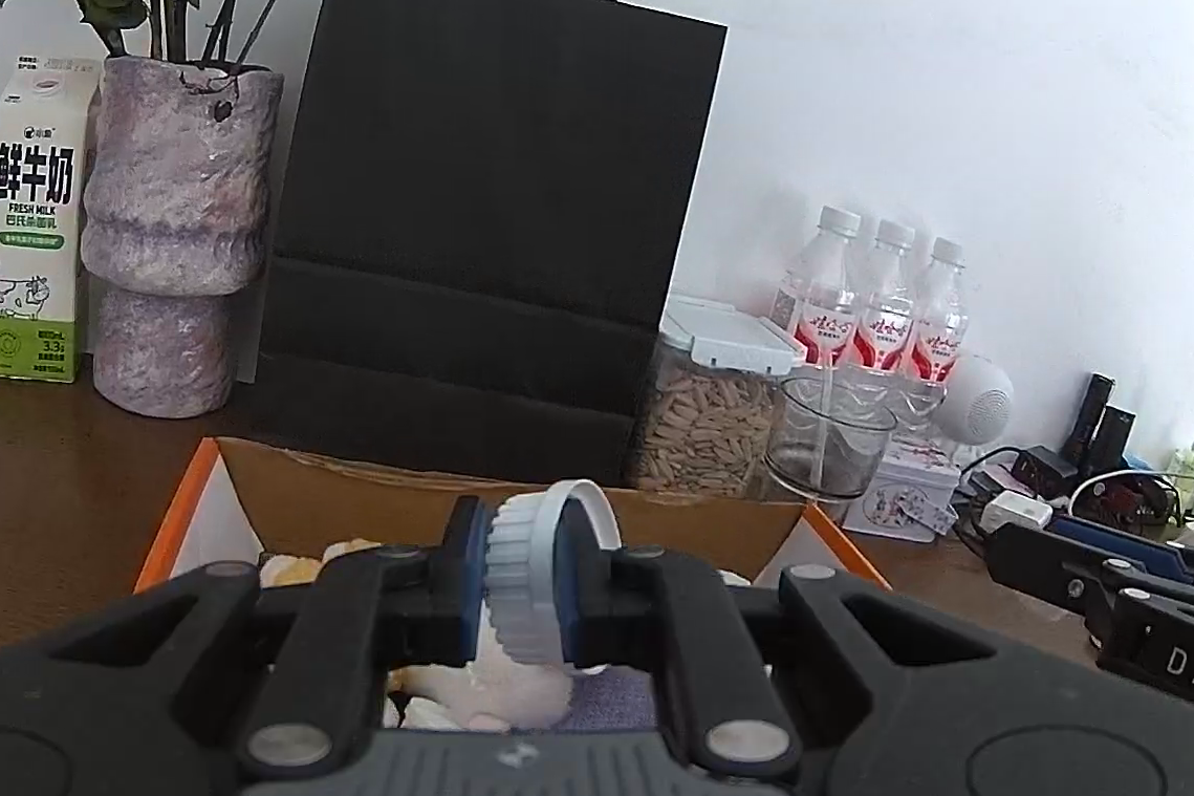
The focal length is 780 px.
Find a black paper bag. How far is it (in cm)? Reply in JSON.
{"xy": [486, 240], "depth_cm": 49.2}
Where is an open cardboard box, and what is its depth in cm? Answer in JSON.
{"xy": [340, 497], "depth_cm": 37.6}
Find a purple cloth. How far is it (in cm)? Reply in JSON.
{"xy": [612, 702], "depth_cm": 29.9}
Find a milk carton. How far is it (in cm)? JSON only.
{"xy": [36, 230], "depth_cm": 47.2}
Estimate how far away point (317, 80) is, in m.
0.457
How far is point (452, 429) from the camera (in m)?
0.522
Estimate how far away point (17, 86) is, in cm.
44.9
